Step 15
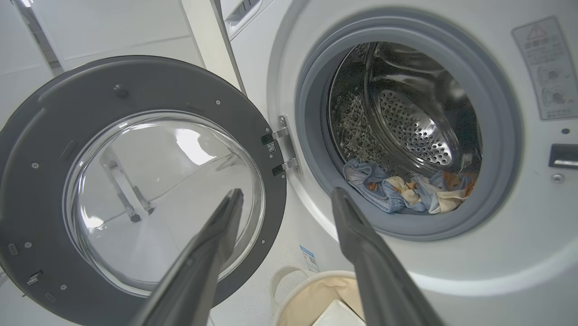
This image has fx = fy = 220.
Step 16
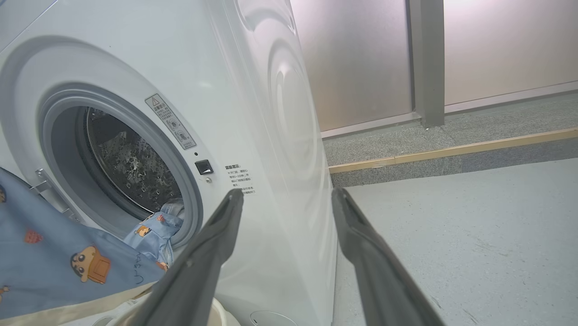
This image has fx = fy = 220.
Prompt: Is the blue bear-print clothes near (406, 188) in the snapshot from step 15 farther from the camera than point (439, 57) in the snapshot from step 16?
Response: No.

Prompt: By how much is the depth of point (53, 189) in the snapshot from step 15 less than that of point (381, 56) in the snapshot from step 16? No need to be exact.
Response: 701 millimetres.

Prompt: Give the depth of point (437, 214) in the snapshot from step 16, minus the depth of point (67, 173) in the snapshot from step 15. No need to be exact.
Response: 404 millimetres.

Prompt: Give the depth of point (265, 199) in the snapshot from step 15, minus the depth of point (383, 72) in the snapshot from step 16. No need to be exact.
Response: -550 millimetres.

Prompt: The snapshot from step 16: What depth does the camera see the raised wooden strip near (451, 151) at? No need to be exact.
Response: 860 millimetres.

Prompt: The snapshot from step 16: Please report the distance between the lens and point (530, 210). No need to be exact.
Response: 628 millimetres.

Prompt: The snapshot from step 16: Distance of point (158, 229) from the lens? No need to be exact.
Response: 443 millimetres.

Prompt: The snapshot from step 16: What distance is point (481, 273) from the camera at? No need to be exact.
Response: 523 millimetres.

